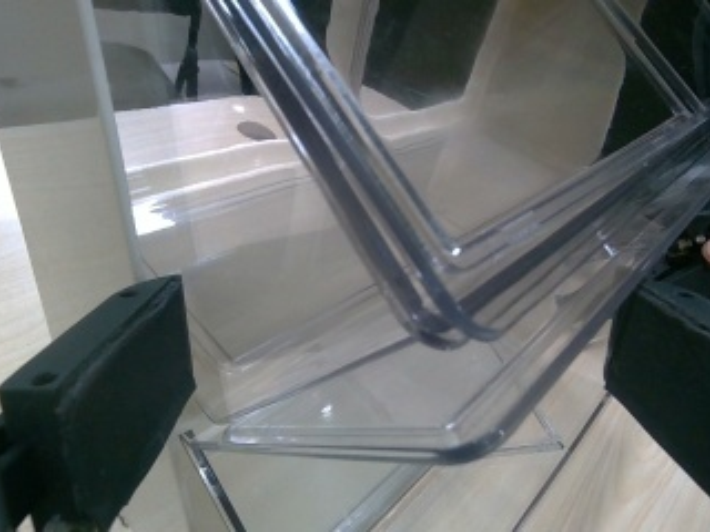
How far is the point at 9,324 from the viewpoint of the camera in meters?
0.27

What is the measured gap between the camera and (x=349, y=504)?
0.24 meters

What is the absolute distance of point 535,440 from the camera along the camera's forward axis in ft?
0.95

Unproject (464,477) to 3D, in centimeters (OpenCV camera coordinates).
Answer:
(6.0, 11.6, 26.2)

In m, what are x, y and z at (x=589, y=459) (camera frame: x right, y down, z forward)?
(0.142, 0.117, 0.291)

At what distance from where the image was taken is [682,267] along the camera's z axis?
0.34 m

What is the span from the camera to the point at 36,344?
262 millimetres

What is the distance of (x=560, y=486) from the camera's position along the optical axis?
27.2 cm

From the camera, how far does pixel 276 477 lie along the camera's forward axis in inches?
9.35

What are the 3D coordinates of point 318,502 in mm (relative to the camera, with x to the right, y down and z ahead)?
(-18, 115, 233)

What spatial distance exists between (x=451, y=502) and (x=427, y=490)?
1.4 centimetres

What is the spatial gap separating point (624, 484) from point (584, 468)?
0.080 feet

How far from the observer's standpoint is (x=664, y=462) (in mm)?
302

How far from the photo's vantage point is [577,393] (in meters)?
0.33

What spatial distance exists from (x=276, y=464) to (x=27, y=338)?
0.16 metres
